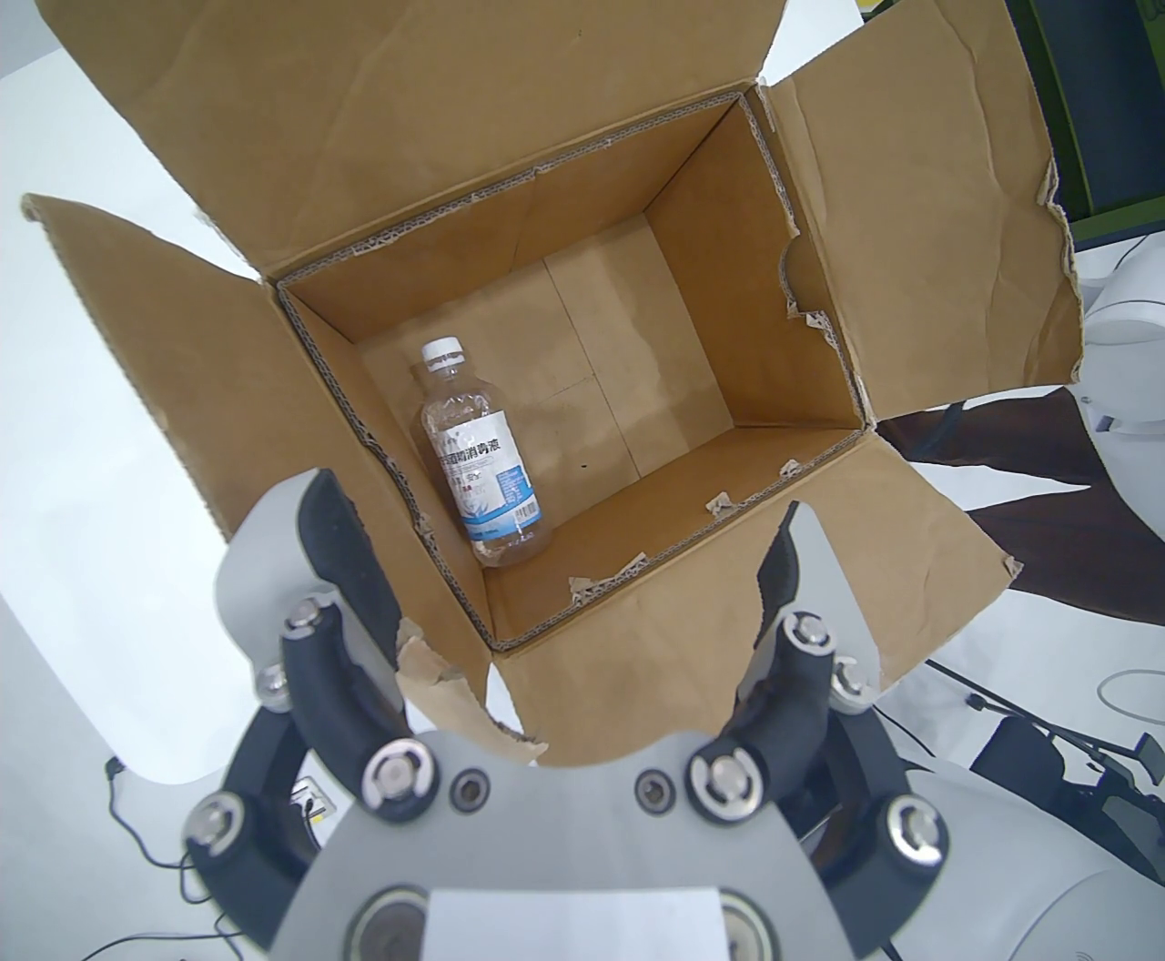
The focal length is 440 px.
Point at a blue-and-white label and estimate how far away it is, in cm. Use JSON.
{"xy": [479, 455], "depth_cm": 32.6}
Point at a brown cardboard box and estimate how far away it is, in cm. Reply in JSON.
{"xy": [702, 275], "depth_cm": 37.3}
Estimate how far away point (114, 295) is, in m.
0.103
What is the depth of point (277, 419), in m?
0.153
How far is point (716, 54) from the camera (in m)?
0.220
